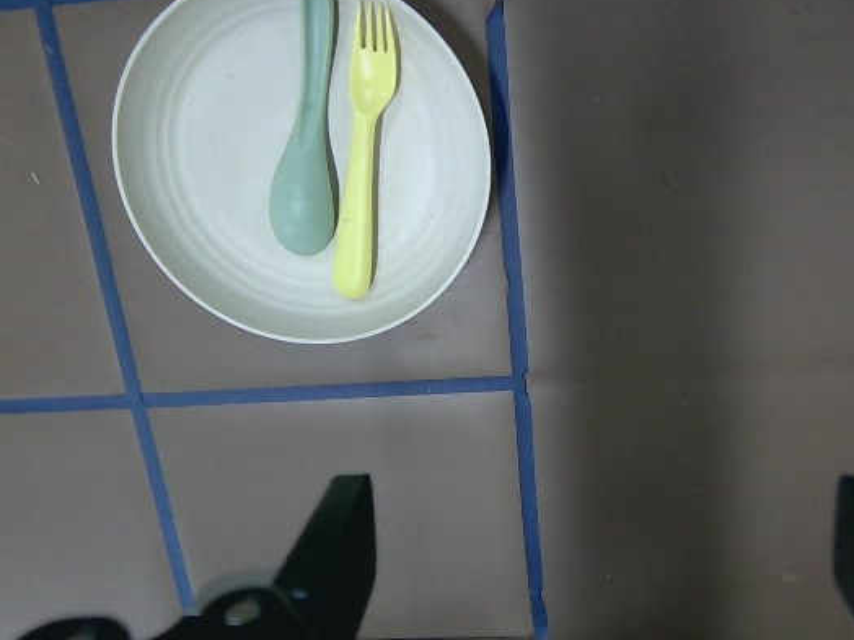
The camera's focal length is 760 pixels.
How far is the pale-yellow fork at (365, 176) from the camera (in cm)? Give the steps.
Real size ≈ 16.3 cm
Opposite edges: (354, 299), (381, 4)
Size in the image = √((381 − 354)² + (299 − 4)²) = 296 px
Distance from the camera = focal length × real size ÷ size in the image = 760 × 16.3 ÷ 296 = 41.9 cm
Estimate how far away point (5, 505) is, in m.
0.505
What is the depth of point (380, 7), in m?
0.388
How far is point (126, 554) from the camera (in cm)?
51.5
